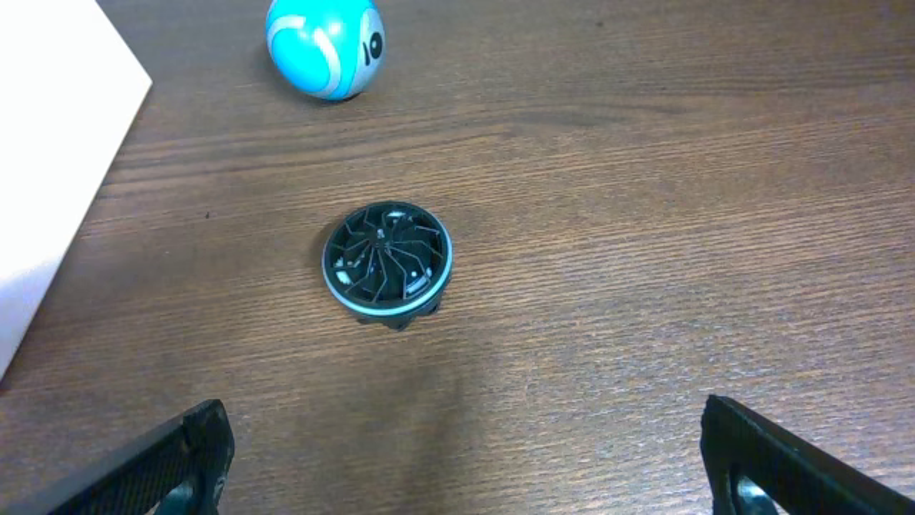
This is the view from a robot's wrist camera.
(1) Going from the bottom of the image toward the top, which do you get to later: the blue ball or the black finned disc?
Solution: the blue ball
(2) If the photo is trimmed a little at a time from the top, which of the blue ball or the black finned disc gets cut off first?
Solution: the blue ball
